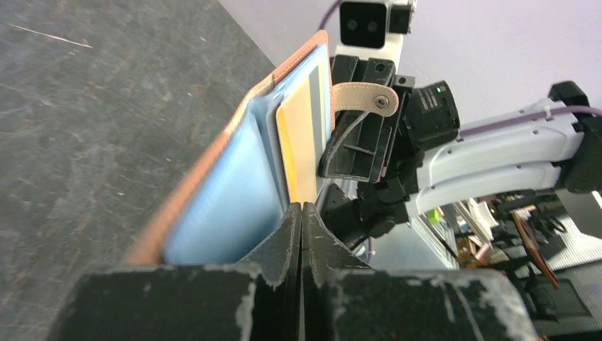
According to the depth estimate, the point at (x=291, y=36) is 66.6 centimeters from the camera.
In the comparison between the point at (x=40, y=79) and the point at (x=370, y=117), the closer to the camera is the point at (x=370, y=117).
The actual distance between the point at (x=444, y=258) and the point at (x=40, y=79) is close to 95.4 centimeters.
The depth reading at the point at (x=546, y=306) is 311.2 centimeters.
